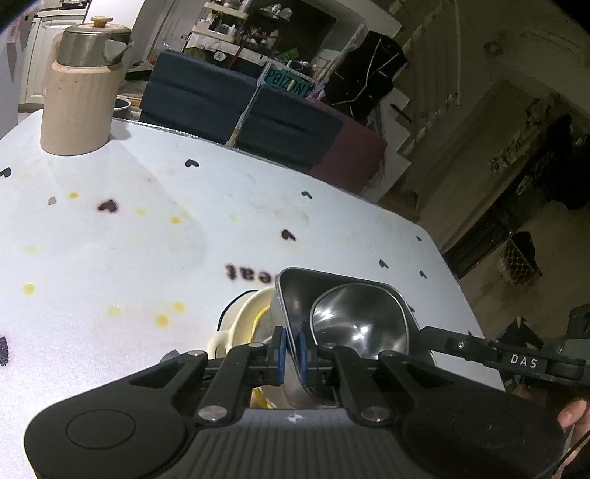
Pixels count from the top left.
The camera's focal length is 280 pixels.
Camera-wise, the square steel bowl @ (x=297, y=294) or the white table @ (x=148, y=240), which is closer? The square steel bowl
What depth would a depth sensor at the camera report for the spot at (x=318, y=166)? 2.00 m
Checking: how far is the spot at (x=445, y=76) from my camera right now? 1.65 m
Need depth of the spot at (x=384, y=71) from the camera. 1.58 m
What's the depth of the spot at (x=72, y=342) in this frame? 0.19 m
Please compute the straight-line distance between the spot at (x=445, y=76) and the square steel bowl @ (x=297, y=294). 2.55 m
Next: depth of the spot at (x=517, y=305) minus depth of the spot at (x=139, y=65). 0.26 m
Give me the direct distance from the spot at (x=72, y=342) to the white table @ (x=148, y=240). 0.16 m
